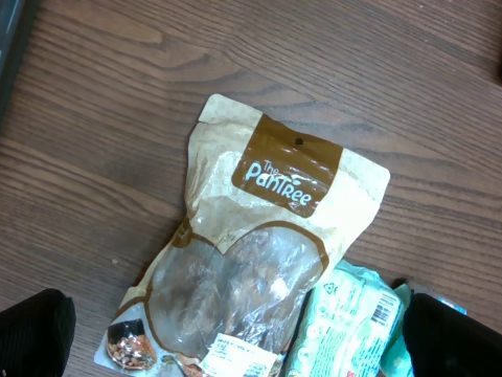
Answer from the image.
how far ahead of the gripper tips is the Pantree pouch at [282, 193] along its axis
Measure in inches. Round it.
6 inches
Relative to the gripper's current aim, how far over and up or down is the teal packet at [352, 309] (inches)? Round it.
4 inches to the right and 5 inches down
Follow the gripper's pointing line: does it get within 1 inch of the Pantree pouch at [282, 193]?
Nope
The teal packet at [352, 309] — how far ahead of the fingertips along the approach axis (inches)? Round it.
5 inches
